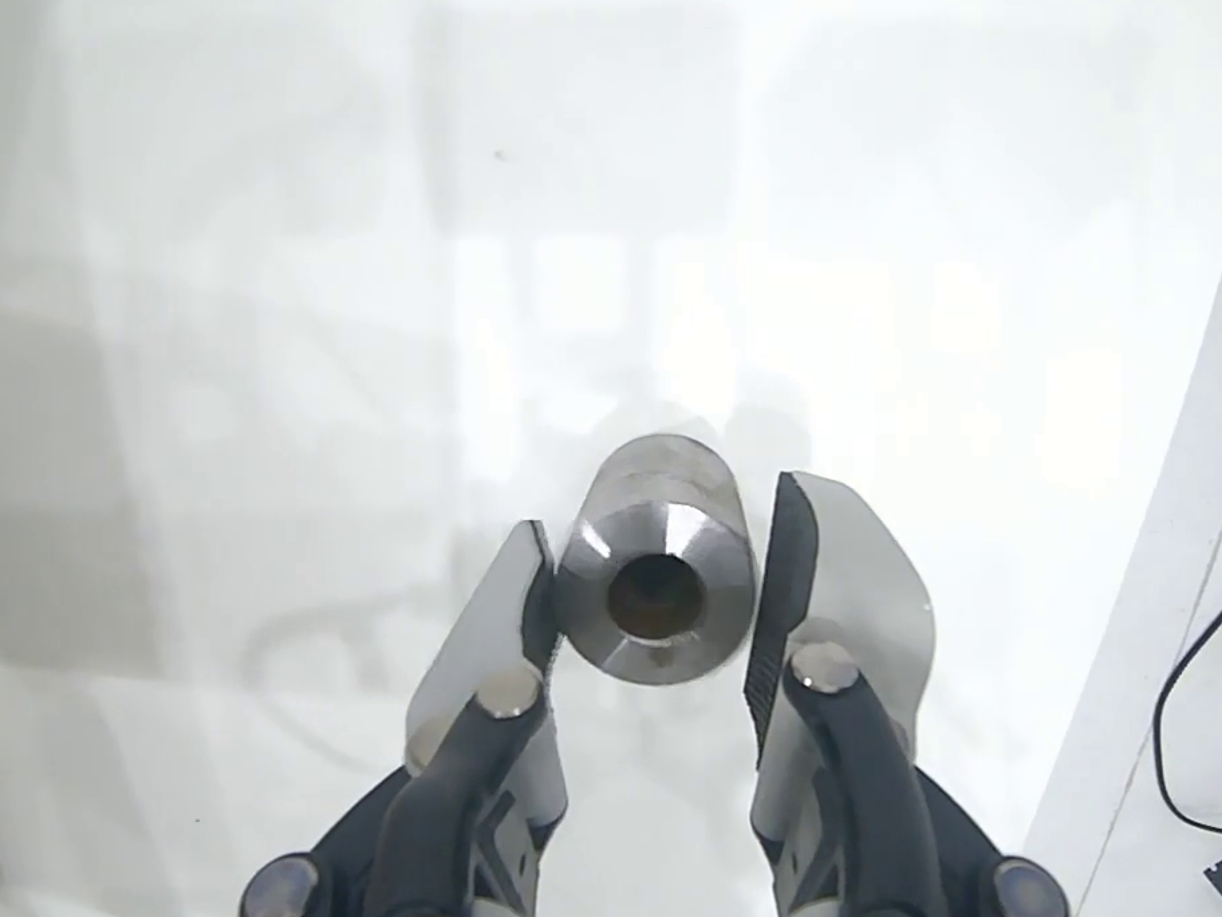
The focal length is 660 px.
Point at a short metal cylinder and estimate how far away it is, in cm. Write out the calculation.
Location: (657, 594)
Opposite edges: (560, 559), (753, 559)
Span in the image = 753 - 560 = 193 px
True span ≈ 3.0 cm
Distance from the camera = focal length · true span / span in the image = 660 · 3.0 / 193 = 10.3 cm
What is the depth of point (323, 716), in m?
0.197
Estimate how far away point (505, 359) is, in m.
0.155
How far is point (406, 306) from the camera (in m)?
0.152
